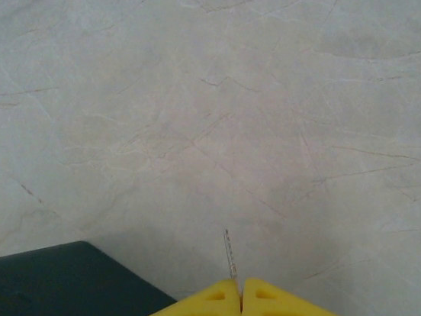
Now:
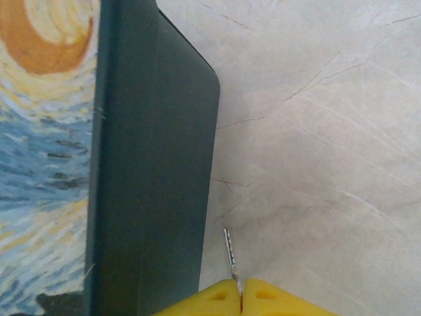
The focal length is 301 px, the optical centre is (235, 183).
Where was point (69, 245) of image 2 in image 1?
out of view
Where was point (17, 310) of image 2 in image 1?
out of view
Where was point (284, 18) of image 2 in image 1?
[311, 212]
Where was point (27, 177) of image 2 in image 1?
out of view
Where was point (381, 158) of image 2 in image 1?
out of view
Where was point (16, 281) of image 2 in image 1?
out of view
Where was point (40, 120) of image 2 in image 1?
out of view
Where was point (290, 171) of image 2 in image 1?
out of view
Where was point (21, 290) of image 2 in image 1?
out of view
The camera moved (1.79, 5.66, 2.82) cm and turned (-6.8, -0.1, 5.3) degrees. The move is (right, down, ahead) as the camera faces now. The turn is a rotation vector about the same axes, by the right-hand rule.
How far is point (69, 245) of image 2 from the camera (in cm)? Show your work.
Match in image 1: out of view, so can't triangulate
Depth ≈ 5.3 cm
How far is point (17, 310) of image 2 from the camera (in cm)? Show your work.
Match in image 1: out of view, so can't triangulate
Depth ≈ 5.6 cm
